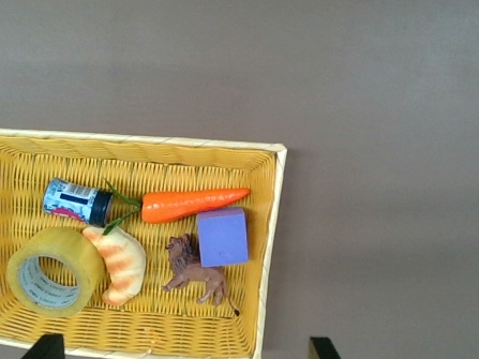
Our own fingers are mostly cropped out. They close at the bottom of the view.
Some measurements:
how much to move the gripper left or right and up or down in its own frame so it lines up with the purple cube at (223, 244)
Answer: 2.1cm right, 4.1cm down.
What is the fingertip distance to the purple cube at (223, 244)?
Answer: 34.9cm.
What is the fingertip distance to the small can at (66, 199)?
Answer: 40.0cm.
